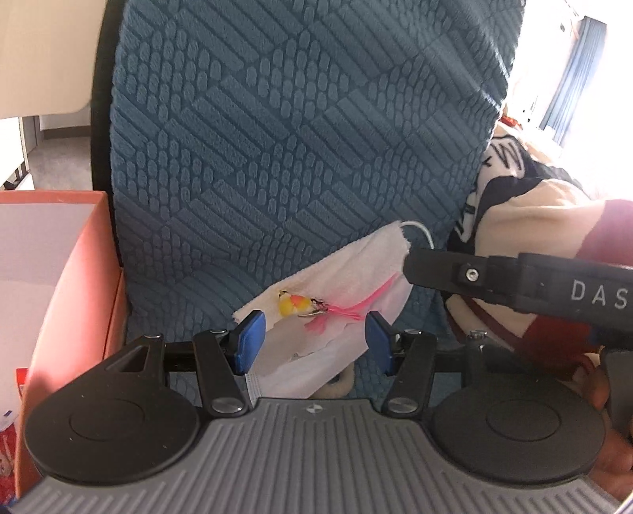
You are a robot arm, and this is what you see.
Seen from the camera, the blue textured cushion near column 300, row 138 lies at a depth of 21.8 cm.
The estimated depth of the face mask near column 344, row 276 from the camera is 27.5 cm.
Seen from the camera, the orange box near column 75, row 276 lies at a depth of 14.0 cm.
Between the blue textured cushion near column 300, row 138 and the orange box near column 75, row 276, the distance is 18.8 cm.
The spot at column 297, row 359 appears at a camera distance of 23.8 cm.
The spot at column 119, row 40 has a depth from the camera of 13.4 cm.
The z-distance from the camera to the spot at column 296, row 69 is 18.6 cm.
